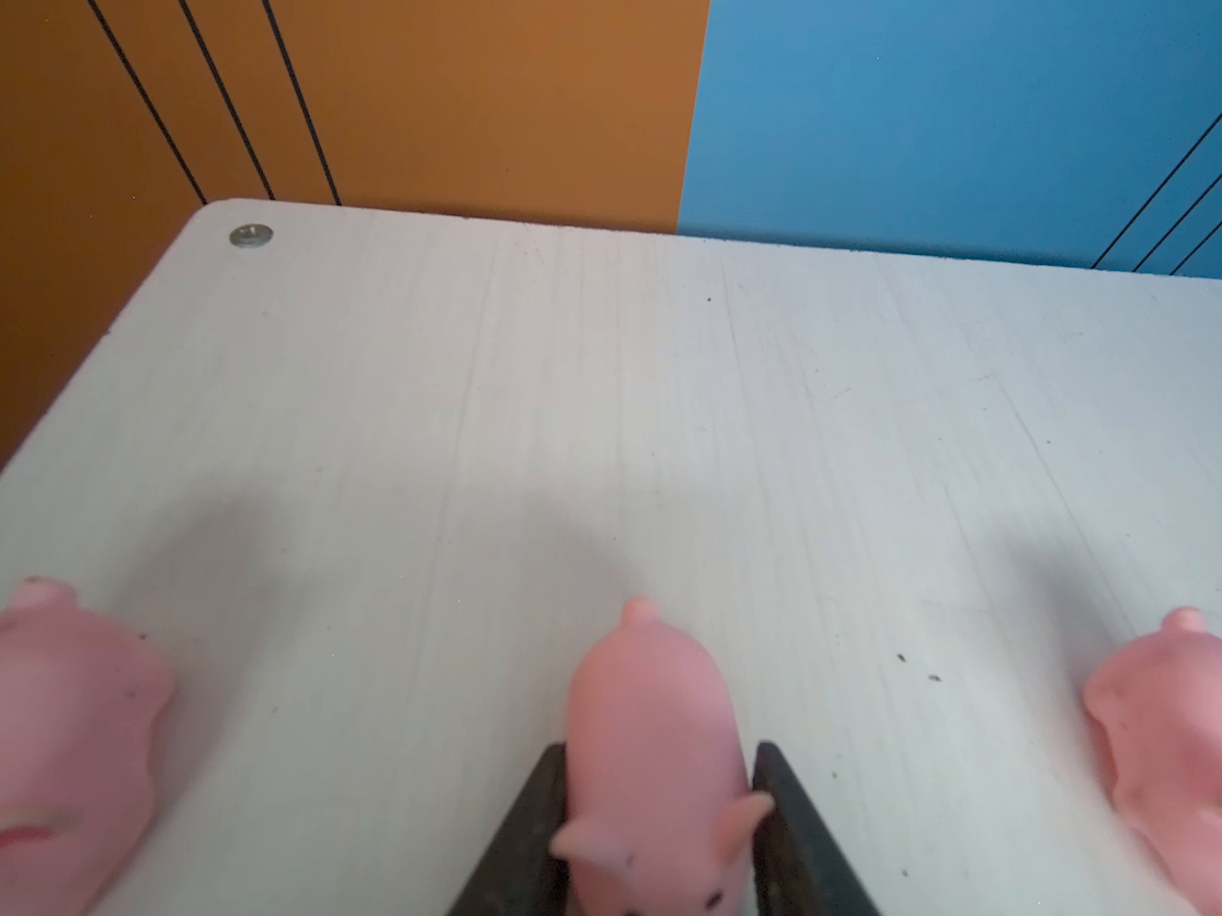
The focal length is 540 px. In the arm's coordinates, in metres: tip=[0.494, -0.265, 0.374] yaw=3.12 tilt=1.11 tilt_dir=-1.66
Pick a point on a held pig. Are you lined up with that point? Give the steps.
Held pig: pixel (650, 711)
Spot straight below the gripper: (657, 776)
Gap right in the image ≈ -0.004 m
Gap up in the image ≈ 0.007 m
Image right, in the arm's axes = (cos(yaw), sin(yaw)) = (cos(3.12), sin(3.12)) = (-1.000, 0.022)
Image up, in the arm's axes = (-sin(yaw), cos(yaw)) = (-0.022, -1.000)
Move = gap right × image right + gap up × image up = -0.004 × (-1.000, 0.022) + 0.007 × (-0.022, -1.000) = (0.004, -0.007) m
New position = tip + move = (0.494, -0.265) + (0.004, -0.007) = (0.498, -0.272) m
Distance to move = √(0.004² + (-0.007)²) = 0.008 m
Lined up (within 0.02 m)? 0.008 < 0.02, so yes
